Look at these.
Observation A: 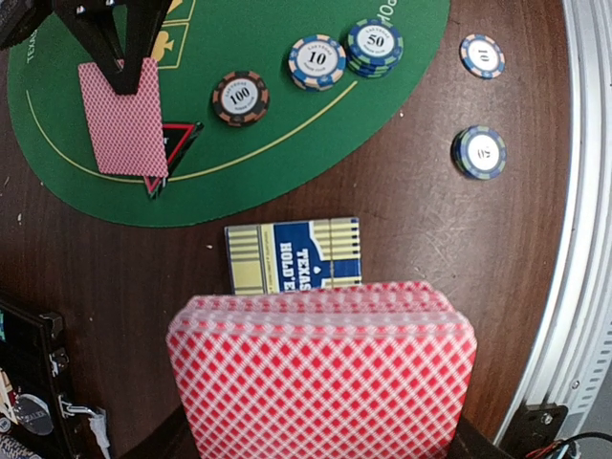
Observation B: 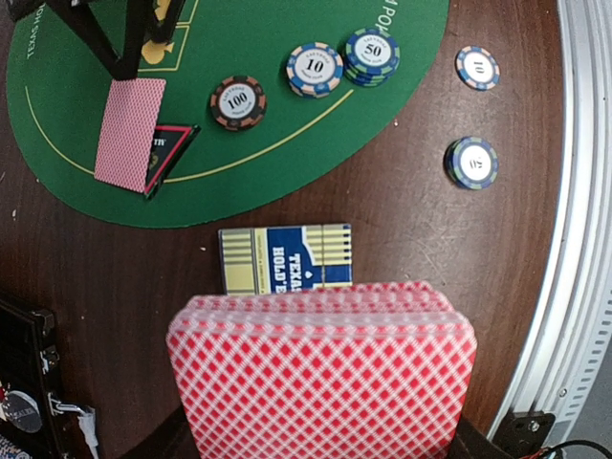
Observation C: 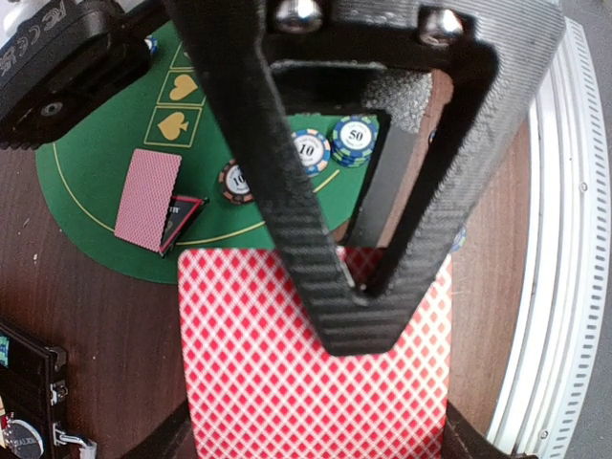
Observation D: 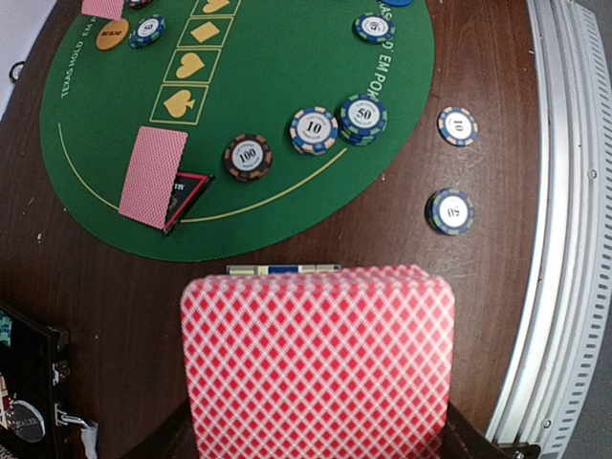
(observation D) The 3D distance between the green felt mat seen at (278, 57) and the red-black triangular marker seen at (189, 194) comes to 15.7cm.
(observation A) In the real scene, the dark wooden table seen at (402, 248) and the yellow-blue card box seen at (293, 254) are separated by 8.0cm, point to point.
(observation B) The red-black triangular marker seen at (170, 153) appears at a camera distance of 21.8cm.
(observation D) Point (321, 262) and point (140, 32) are 32.1cm apart.
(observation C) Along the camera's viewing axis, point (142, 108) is 29.0cm out.
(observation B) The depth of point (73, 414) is 26.3cm.
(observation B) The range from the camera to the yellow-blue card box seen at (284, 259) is 21.7cm.
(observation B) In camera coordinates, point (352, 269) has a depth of 21.8cm.
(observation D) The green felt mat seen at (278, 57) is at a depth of 27.8cm.
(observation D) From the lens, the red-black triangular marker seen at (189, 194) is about 26.3cm away.
